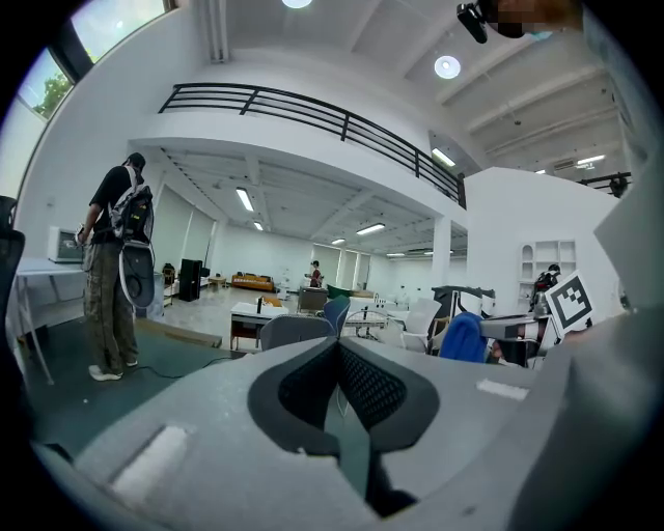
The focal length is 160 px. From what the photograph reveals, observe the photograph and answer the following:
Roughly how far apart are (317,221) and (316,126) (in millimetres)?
3075

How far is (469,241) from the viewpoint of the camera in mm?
2791

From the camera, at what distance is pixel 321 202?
3.447 m

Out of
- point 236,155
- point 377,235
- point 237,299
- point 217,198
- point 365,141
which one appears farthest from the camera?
point 377,235

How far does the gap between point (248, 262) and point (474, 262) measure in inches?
275.38

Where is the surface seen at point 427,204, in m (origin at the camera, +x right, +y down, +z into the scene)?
(1.572, -0.996, 2.320)

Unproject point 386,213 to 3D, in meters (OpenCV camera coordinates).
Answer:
(1.233, -1.205, 3.510)

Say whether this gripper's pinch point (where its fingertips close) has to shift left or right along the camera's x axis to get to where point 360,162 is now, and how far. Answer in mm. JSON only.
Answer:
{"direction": "right", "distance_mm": 349}

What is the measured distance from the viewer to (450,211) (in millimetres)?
2561

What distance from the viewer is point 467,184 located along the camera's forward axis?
2.849 meters

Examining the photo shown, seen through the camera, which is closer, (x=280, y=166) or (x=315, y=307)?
(x=280, y=166)

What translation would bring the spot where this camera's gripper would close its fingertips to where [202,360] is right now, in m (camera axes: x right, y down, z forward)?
(-1.273, 0.878, 1.003)

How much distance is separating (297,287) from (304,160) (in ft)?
17.306

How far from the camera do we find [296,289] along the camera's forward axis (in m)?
6.339

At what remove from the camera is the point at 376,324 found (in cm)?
203.9

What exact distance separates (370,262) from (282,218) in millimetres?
3790

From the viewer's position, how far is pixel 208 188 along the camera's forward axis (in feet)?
10.038

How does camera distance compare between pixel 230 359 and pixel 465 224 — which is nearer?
pixel 230 359

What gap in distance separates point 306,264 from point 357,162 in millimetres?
4975

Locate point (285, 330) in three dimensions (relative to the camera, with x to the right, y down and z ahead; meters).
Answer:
(-0.241, 0.331, 0.734)

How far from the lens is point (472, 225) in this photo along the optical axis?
2.743 m

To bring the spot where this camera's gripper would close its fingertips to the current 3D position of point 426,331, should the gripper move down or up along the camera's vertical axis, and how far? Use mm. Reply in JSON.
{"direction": "down", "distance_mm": 596}

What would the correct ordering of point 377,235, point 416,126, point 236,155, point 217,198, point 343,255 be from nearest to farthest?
point 236,155
point 416,126
point 217,198
point 377,235
point 343,255

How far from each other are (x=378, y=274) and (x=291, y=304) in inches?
142.93

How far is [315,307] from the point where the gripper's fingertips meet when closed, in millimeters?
4580

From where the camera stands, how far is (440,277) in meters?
2.442

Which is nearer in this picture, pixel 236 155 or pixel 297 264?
pixel 236 155
